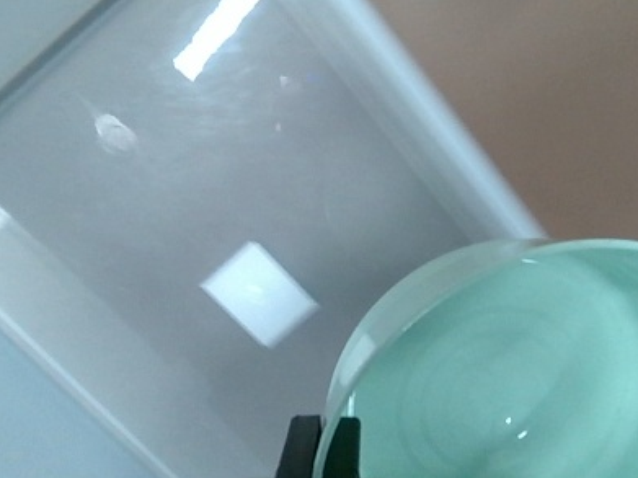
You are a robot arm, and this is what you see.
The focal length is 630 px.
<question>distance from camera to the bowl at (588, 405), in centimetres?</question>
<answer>I'd estimate 18.8 cm.</answer>
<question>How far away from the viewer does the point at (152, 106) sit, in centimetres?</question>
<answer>Maybe 29.9 cm.</answer>
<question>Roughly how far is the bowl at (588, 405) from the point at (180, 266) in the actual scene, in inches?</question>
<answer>Best guess: 8.0 in.</answer>
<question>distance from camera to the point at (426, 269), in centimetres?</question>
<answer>It's about 16.8 cm away.</answer>
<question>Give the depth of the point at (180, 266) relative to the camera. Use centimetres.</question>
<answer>I'd say 31.9 cm.</answer>
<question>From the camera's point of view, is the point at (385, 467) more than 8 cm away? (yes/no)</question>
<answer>Yes</answer>
